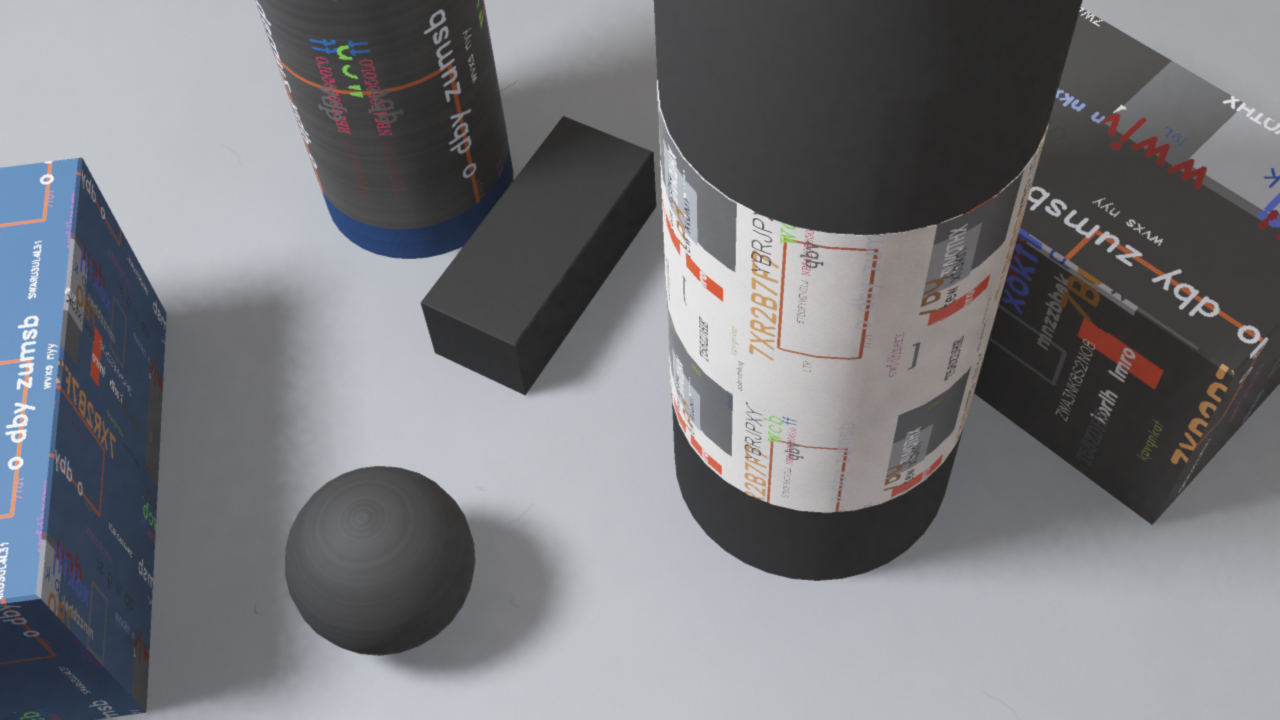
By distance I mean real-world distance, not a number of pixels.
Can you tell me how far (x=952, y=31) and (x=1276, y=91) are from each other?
0.964ft

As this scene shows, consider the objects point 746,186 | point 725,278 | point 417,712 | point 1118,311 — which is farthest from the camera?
point 417,712

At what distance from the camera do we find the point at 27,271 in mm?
371

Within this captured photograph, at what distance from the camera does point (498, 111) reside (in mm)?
443

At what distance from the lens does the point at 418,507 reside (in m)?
0.365

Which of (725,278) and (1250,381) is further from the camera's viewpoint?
(1250,381)

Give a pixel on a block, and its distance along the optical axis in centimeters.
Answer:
(541, 254), 42.6 centimeters

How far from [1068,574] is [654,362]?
0.129 metres

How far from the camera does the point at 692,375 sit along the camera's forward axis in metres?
0.345

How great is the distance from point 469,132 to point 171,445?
0.404 ft

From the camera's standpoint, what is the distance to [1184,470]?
1.243 ft

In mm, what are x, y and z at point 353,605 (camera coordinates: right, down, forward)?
(-68, 58, 358)

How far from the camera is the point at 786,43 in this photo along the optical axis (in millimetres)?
240

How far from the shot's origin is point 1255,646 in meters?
0.383

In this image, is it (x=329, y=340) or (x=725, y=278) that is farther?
(x=329, y=340)

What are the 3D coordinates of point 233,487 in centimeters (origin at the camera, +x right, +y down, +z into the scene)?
(-11.4, 3.6, 42.0)

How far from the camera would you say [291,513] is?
1.361ft
